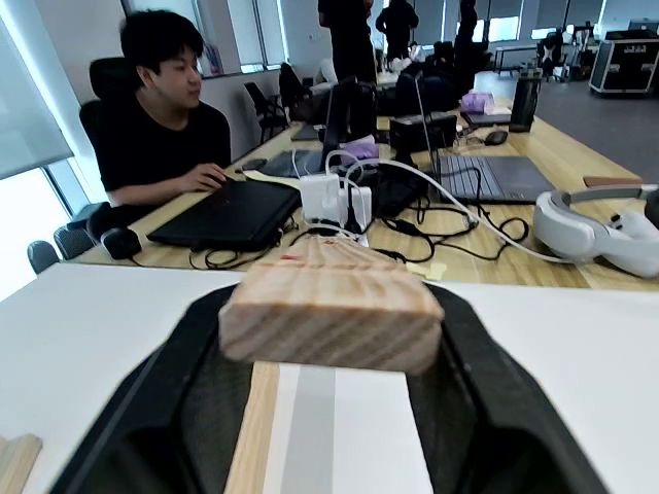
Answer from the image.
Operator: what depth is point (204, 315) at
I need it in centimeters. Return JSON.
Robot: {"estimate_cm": 6.8}
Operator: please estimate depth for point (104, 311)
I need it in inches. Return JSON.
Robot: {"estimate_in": 18.4}
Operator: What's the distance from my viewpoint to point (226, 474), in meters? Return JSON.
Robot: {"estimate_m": 0.069}
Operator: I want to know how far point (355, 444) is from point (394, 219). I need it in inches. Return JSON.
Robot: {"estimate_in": 17.8}
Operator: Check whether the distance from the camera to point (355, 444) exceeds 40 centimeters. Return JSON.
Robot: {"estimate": false}
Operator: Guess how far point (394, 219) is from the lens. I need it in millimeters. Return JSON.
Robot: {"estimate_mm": 635}
